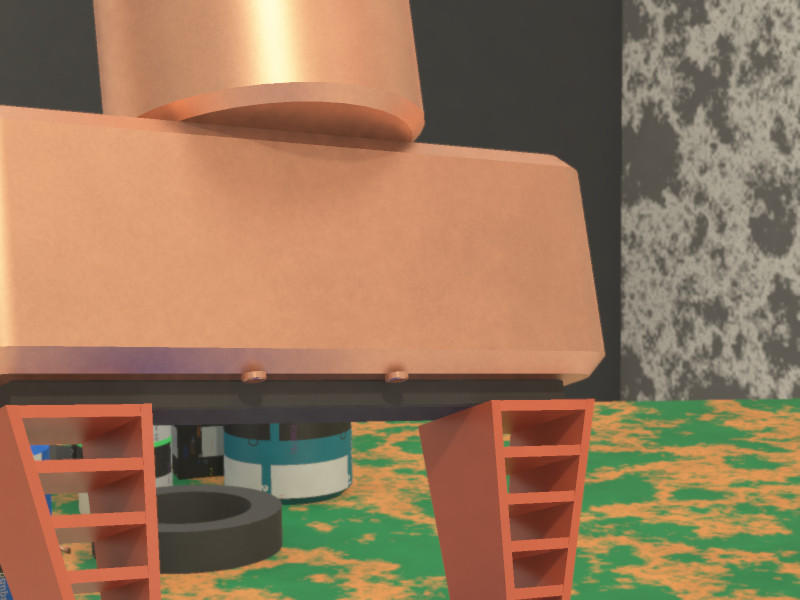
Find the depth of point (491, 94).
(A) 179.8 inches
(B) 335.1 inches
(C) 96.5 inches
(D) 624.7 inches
A
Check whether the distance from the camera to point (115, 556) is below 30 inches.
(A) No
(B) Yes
B
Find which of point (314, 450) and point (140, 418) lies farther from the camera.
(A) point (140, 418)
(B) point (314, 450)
B
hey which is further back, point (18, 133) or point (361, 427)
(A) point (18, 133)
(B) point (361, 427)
B
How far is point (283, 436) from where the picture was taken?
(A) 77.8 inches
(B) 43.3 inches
B
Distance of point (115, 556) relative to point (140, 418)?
1.1 inches
